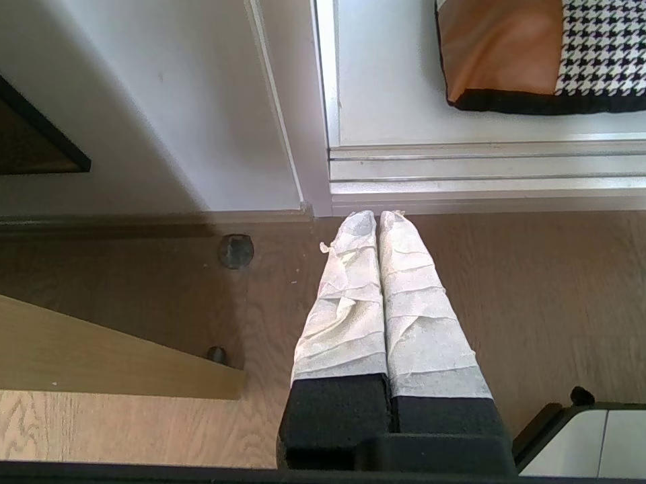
- camera to pixel (293, 319) distance pls
Measure in millimetres.
- 736mm
- Give me the range from the camera to pixel (431, 142). Measure in millimetres.
- 760mm
- Estimate depth: pixel (561, 300). Measure in millimetres.
- 724mm
- What's the camera's distance to pixel (50, 409) (millimetres)?
- 700mm
- Is pixel (140, 37) less than 500mm away from where the picture was taken? Return a boolean.
- true
